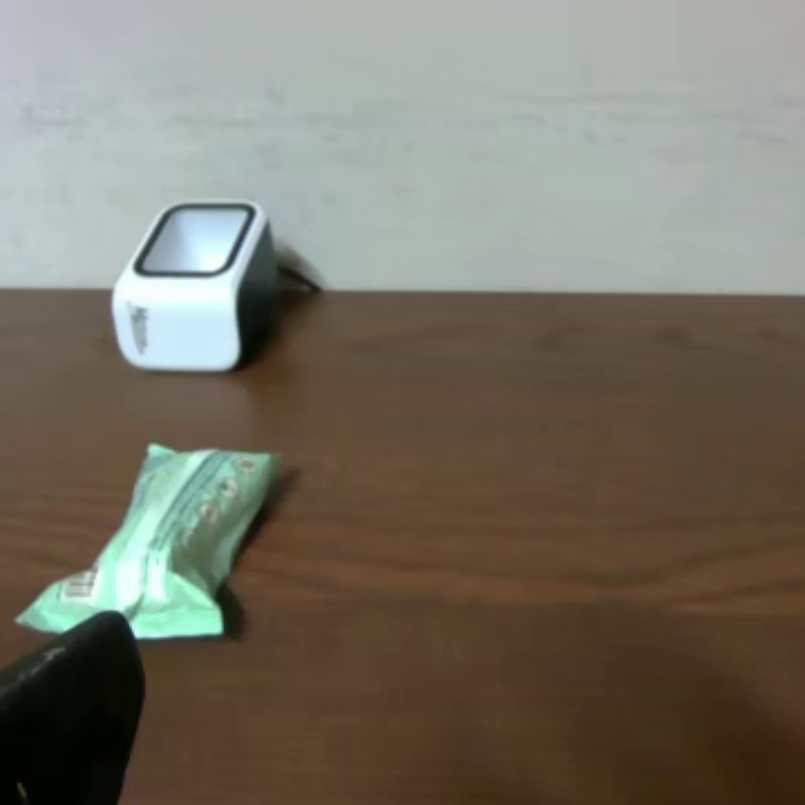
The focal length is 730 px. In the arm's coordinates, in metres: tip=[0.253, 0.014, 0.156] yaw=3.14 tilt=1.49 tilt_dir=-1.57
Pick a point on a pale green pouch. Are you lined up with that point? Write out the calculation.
Pale green pouch: pixel (162, 569)
Spot straight below the gripper: below the picture
Offset right in the picture ≈ -0.131 m
Offset up in the picture ≈ 0.149 m
Picture right, in the arm's axes = (cos(yaw), sin(yaw)) = (cos(3.14), sin(3.14)) = (-1.000, 0.002)
Picture up, in the arm's axes = (-sin(yaw), cos(yaw)) = (-0.002, -1.000)
Move = offset right × picture right + offset up × picture up = -0.131 × (-1.000, 0.002) + 0.149 × (-0.002, -1.000) = (0.131, -0.149) m
New position = tip + move = (0.253, 0.014) + (0.131, -0.149) = (0.384, -0.135) m
Distance to move = √(0.131² + (-0.149)²) = 0.198 m
Lined up (within 0.02 m)? 0.198 ≥ 0.02, so no
